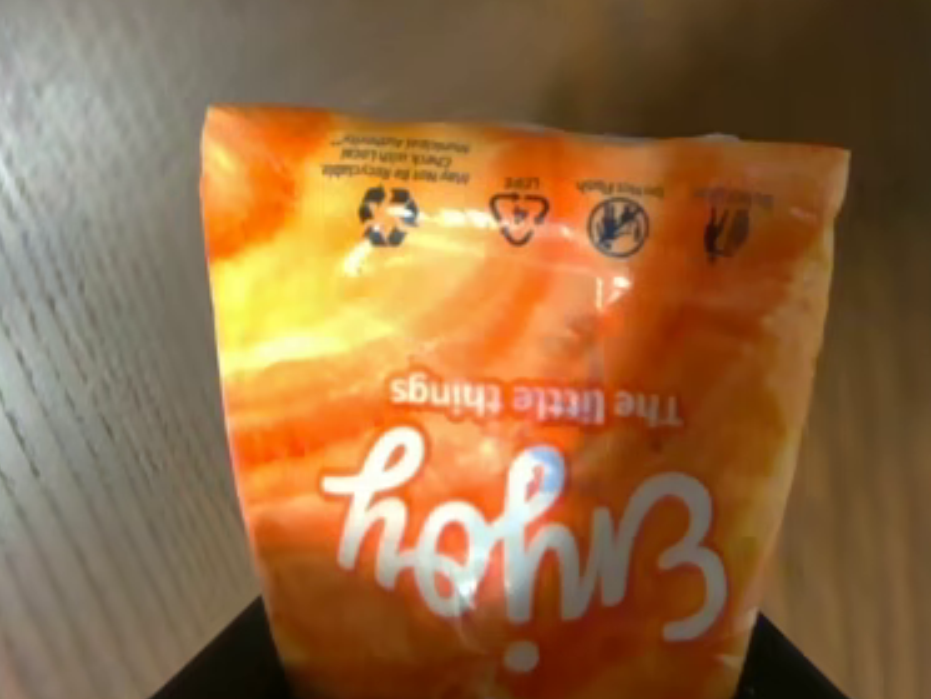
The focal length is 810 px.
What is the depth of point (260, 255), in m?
0.065
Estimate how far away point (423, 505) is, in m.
0.063
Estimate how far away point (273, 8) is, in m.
0.161
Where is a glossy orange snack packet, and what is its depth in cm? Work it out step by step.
Position in the image: (520, 303)
Endpoints: (228, 425), (791, 463)
Apparent size = sqrt((791 - 228)^2 + (463 - 425)^2) = 564 px
Actual size: about 4.5 cm
Distance from the camera = focal length * actual size / apparent size = 810 * 4.5 / 564 = 6.5 cm
